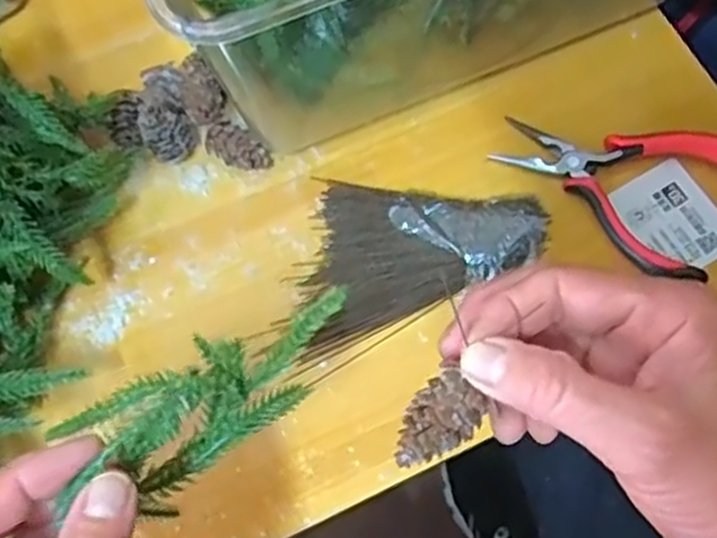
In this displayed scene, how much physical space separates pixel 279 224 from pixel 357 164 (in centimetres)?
5.5

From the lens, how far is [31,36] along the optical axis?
451 millimetres

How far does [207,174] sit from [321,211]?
6.8cm

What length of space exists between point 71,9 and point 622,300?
38.1 cm

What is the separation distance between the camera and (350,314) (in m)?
0.380

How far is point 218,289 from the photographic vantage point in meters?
0.391

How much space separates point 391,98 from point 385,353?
0.467 feet

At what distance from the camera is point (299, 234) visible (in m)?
0.397

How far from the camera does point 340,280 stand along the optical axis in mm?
384

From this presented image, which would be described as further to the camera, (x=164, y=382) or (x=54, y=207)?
(x=54, y=207)

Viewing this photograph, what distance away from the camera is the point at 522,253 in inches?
14.72

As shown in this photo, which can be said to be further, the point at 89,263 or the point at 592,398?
the point at 89,263

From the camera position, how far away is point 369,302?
381 millimetres

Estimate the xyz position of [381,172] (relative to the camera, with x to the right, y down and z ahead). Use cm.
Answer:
(1.3, -5.3, 41.2)

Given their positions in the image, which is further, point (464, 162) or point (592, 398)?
point (464, 162)

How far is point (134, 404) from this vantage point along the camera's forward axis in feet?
0.787

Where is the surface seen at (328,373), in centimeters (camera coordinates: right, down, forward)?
(-1.5, 5.2, 37.1)

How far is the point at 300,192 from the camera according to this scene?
0.407 m

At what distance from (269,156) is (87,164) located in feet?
0.308

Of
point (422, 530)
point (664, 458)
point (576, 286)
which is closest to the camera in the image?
point (664, 458)

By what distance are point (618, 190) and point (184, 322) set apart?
23.9 cm

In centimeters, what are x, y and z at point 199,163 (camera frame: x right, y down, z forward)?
(-8.8, -5.8, 41.7)

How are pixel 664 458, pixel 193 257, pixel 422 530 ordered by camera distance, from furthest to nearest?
pixel 422 530
pixel 193 257
pixel 664 458
